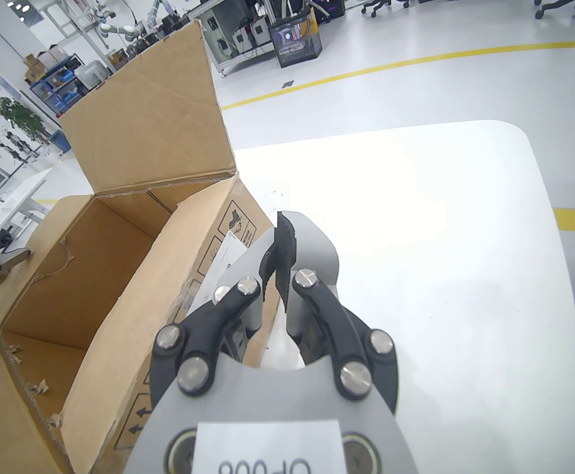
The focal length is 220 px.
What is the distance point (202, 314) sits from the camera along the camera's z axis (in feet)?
0.26

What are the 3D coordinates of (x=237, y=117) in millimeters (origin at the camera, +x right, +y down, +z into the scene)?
(-429, -1120, 2171)

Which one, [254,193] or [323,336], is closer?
[323,336]

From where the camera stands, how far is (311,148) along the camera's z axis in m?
0.44

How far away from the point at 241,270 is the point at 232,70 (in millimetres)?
4000

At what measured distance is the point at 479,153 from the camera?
0.939ft

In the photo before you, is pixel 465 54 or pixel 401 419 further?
pixel 465 54

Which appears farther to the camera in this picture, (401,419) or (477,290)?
(477,290)

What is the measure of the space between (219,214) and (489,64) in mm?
2073

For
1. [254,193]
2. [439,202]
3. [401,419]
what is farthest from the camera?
[254,193]

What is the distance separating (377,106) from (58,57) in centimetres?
668.4

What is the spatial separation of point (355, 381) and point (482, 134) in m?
0.42

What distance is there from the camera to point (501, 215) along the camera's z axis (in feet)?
0.77

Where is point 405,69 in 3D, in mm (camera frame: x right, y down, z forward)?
(963, -1208, 1549)

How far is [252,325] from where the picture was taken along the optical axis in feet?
0.29

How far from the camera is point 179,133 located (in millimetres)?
209

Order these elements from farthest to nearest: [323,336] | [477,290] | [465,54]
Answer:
1. [465,54]
2. [477,290]
3. [323,336]

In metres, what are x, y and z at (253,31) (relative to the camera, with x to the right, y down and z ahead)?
(-0.322, -2.473, 2.595)

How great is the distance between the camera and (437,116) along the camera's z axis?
117.1 cm

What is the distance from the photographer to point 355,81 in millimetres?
1711

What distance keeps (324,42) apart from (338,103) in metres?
1.50

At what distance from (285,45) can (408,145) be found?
8.887 feet

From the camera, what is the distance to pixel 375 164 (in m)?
0.35
